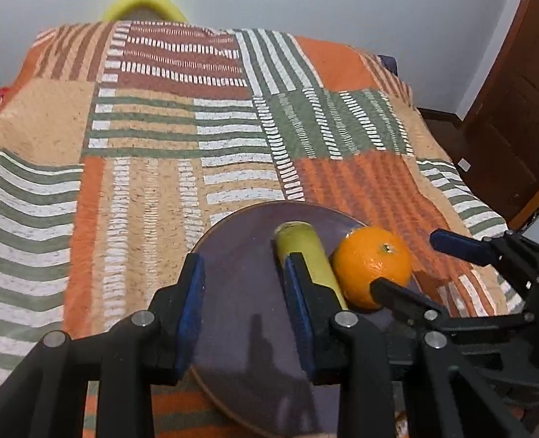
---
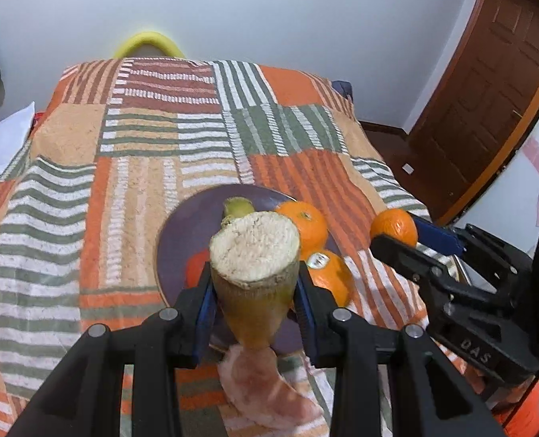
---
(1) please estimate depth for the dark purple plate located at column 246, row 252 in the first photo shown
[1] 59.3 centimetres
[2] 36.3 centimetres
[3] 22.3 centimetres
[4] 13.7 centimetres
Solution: 3
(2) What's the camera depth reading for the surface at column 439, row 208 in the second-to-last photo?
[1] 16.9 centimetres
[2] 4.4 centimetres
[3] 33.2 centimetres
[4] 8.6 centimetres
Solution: 3
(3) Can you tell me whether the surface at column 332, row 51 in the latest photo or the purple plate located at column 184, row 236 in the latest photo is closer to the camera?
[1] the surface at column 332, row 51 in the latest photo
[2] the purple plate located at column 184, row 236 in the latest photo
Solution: 2
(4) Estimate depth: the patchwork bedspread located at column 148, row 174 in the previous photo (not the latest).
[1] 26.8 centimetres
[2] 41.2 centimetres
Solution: 1
